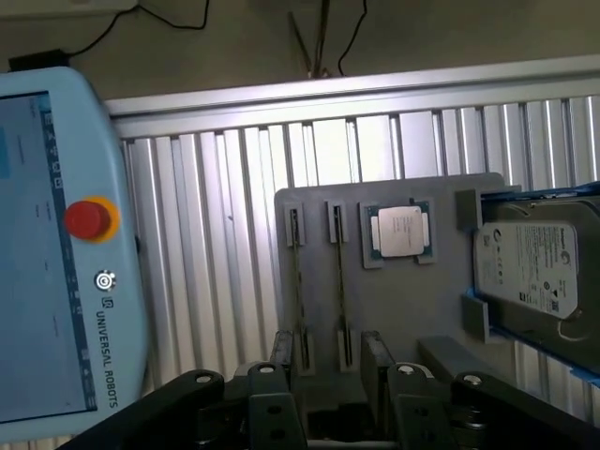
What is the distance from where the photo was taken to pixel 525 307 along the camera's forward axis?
0.846ft

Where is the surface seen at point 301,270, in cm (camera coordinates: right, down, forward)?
(0.2, 3.7, 33.0)

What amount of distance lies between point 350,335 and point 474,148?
0.204 metres

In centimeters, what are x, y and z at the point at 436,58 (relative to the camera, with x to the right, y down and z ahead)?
(42.8, -53.3, 114.3)

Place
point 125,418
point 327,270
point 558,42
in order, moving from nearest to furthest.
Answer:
point 125,418 < point 327,270 < point 558,42

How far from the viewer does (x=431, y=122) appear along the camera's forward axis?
13.23 inches

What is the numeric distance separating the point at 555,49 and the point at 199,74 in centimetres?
112.7

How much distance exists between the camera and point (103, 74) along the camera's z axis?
116.4 cm

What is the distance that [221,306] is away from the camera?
337 millimetres

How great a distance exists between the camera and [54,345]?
300 mm

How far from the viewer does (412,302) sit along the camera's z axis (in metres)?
0.331

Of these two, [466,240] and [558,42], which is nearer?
[466,240]

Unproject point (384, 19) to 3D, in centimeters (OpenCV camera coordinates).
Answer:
(26.7, -65.7, 114.4)

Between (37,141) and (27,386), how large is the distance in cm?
20.1

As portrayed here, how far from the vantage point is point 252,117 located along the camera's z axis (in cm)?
33.3

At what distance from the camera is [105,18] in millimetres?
1165

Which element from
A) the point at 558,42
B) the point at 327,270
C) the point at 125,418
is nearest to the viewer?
the point at 125,418

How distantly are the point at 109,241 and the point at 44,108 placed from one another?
11.7 cm

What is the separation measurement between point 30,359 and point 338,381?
0.261 metres

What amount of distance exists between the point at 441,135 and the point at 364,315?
0.590ft

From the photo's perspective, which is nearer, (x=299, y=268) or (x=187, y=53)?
(x=299, y=268)

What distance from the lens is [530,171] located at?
1.119 feet

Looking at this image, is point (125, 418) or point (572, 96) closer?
point (125, 418)
